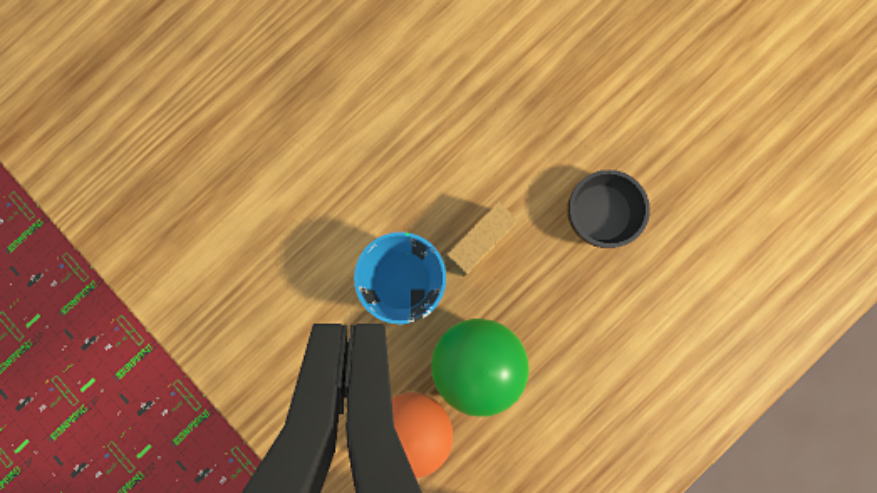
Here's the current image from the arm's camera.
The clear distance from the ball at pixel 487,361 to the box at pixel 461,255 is 31 mm.
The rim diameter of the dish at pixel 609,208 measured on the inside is 51 mm.
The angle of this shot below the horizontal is 83°.
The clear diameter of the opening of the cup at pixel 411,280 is 58 mm.
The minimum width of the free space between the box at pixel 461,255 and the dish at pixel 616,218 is 39 mm.
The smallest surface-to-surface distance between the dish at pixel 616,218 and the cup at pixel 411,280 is 102 mm.
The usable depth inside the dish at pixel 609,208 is 17 mm.
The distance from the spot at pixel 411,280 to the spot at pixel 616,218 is 161 mm.
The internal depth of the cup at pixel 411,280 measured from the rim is 44 mm.
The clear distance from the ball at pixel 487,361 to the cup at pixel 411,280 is 18 mm.
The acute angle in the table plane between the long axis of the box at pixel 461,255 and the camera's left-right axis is 46°.
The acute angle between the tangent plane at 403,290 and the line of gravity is 90°.
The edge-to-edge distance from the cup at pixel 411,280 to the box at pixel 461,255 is 8 mm.
